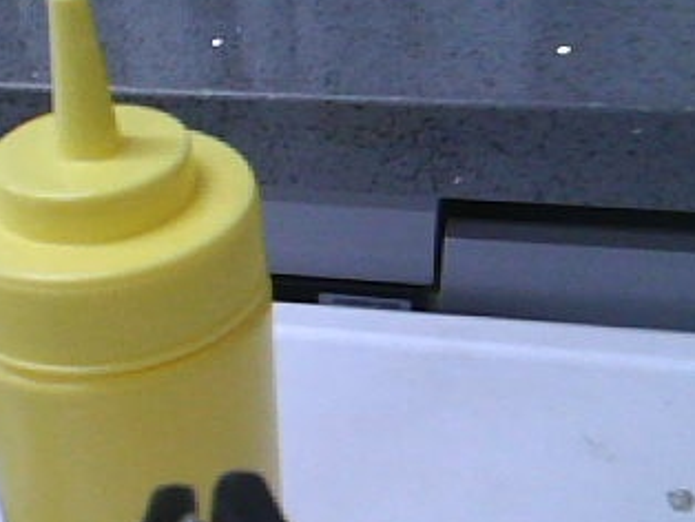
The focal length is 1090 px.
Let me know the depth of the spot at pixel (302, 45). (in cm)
about 44.8 cm

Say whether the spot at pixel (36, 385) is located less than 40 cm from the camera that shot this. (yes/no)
yes

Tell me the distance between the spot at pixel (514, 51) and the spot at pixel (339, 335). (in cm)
about 12.9 cm

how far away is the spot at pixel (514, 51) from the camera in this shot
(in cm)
about 43.4 cm

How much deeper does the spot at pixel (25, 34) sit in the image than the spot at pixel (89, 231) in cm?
about 28.6 cm

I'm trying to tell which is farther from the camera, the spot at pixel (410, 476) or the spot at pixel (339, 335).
the spot at pixel (339, 335)

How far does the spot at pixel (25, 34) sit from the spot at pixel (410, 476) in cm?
about 25.4 cm

